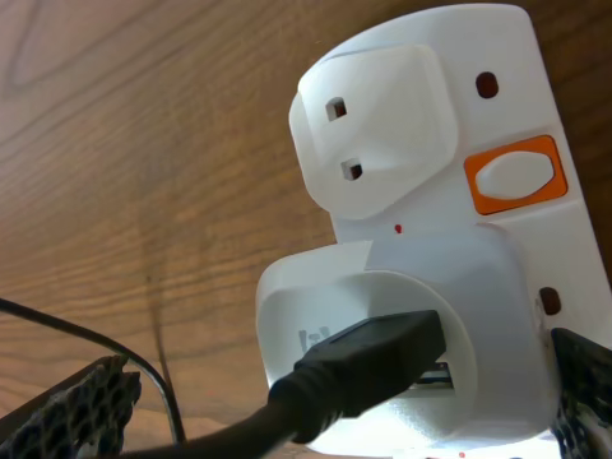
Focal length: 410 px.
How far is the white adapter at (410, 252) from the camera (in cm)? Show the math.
True size: about 8.3 cm
Opposite edges: (258, 298), (583, 201)
Apparent size = sqrt((583 - 258)^2 + (298 - 201)^2) = 339 px
Distance from the camera = focal length * true size / apparent size = 410 * 8.3 / 339 = 10.0 cm
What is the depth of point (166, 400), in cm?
21.5
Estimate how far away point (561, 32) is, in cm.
11.3
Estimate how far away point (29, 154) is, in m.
0.272
